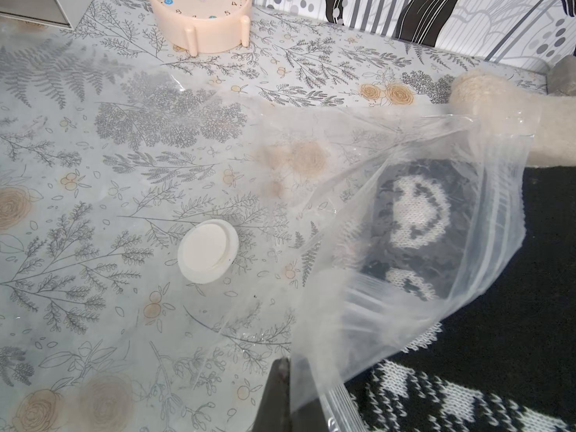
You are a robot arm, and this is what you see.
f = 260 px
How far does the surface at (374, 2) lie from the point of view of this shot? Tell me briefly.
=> Close to 406mm.
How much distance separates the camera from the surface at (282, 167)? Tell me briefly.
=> Estimated at 287mm.
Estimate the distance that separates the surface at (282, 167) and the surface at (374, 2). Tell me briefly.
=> About 313mm, straight-line.
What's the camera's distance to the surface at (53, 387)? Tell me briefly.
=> That's 185mm.
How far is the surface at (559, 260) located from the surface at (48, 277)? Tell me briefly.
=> Roughly 386mm.
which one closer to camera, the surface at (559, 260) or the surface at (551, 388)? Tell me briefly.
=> the surface at (551, 388)
